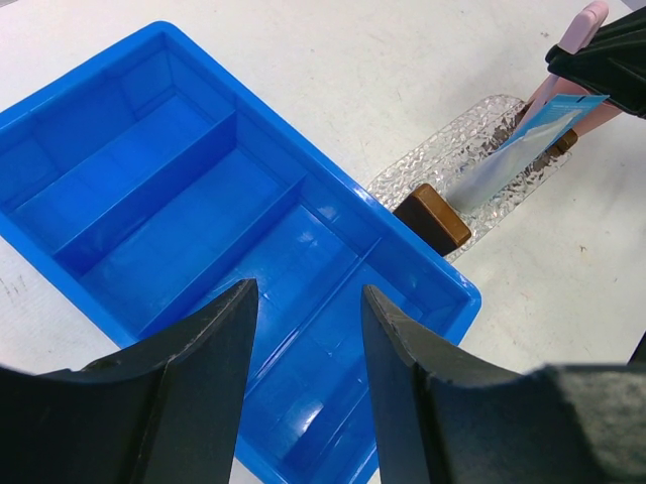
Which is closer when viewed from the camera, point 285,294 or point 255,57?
point 285,294

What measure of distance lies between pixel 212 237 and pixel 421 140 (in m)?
0.255

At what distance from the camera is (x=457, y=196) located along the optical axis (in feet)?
1.113

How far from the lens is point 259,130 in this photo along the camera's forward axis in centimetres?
33.4

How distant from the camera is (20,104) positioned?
277 millimetres

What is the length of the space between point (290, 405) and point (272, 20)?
16.37 inches

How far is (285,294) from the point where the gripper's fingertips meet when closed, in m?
0.210

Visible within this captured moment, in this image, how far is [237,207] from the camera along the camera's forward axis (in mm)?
372

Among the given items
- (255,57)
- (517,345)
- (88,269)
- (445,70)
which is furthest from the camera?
(445,70)

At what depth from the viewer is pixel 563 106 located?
11.14 inches

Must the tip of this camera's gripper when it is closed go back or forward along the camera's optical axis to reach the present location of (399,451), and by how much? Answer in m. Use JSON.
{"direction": "back", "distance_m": 0.073}

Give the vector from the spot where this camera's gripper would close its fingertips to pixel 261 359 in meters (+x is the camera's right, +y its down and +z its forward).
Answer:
(-0.045, 0.078, 0.186)

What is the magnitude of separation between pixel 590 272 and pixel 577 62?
0.247 m

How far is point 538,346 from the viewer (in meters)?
0.398

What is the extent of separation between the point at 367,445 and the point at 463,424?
25.2cm

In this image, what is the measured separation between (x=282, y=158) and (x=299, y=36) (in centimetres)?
20.3

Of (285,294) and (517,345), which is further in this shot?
(517,345)

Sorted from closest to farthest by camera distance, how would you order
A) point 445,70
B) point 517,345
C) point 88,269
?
1. point 88,269
2. point 517,345
3. point 445,70

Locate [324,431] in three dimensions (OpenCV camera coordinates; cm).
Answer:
(0.3, 15.4, 32.9)

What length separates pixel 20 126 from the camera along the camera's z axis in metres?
0.279

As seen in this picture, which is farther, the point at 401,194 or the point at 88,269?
the point at 401,194

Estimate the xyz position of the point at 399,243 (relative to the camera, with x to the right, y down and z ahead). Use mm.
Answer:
(62, -2, 316)

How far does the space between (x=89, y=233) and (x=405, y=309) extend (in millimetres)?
273

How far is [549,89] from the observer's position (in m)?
0.391

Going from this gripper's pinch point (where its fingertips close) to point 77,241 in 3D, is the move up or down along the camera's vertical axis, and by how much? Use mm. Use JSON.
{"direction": "up", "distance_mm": 21}

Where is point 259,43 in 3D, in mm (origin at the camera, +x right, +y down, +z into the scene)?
(-68, -228, 442)

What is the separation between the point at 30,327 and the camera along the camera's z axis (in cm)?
31.0
